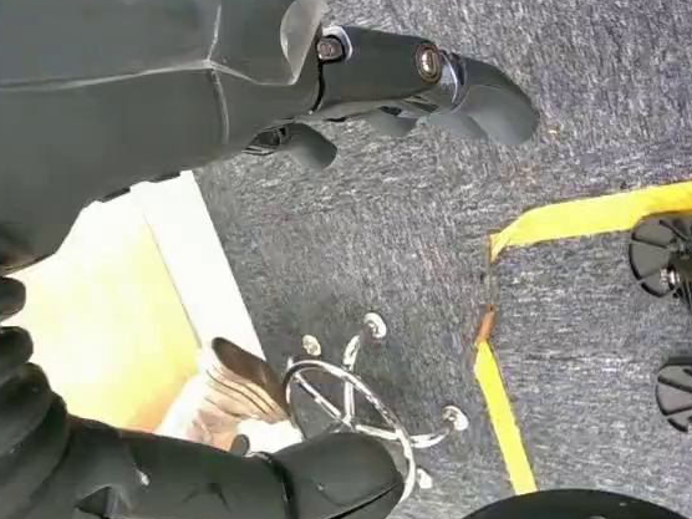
**Question:** Tell me if the spot at pixel (646, 47) is nearer to the camera than 10 in. Answer yes or no.
**Answer:** No

**Question:** Tell me how far into the scene the spot at pixel (691, 108) sits, measured from the camera. (in inches)
**Answer:** 19.3 in

**Question:** Camera distance of the spot at pixel (538, 505)? (in inches)
**Answer:** 6.4 in

**Question:** Guess how far the spot at pixel (188, 207) is from the lens. (in inches)
**Answer:** 43.3 in

